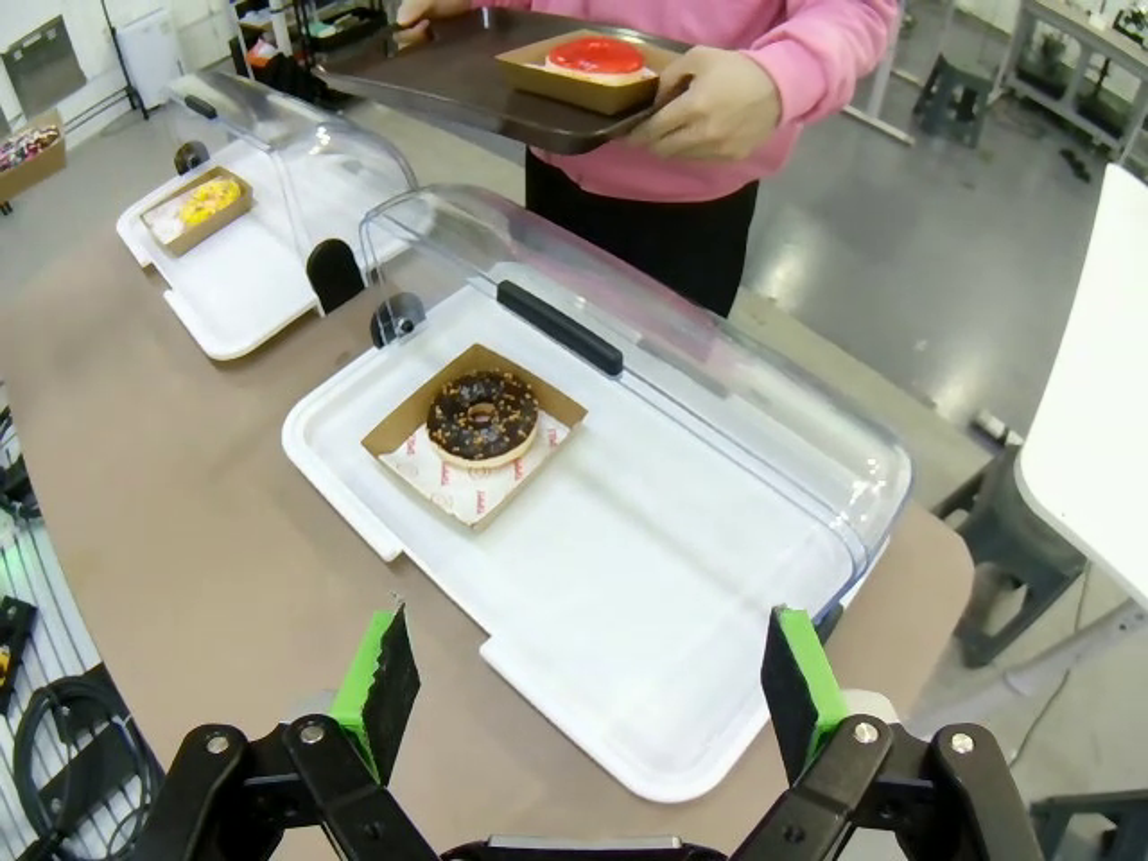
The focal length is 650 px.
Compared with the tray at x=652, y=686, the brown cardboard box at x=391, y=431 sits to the left in the photo.
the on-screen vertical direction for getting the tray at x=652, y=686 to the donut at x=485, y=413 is up
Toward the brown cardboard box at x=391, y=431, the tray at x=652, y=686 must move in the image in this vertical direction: up.
